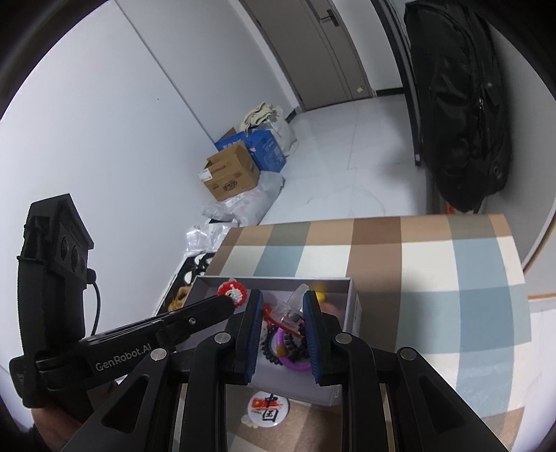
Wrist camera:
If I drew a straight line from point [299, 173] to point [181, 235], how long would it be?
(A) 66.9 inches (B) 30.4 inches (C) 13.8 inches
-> (B)
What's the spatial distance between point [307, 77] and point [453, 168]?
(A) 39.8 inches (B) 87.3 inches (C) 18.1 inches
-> (B)
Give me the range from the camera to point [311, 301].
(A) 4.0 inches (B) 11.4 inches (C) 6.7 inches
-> (A)
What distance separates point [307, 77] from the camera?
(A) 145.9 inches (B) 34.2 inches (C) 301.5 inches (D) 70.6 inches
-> (D)
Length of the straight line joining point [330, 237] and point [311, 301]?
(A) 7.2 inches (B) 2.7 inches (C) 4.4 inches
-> (A)
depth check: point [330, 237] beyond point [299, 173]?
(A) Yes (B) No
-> (B)
